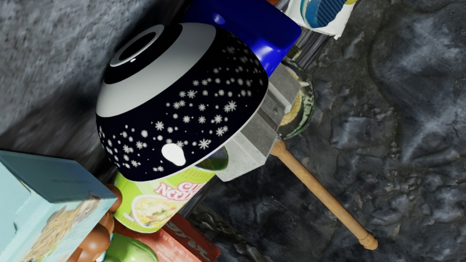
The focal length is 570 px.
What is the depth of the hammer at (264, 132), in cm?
77.3
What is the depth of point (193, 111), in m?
0.35
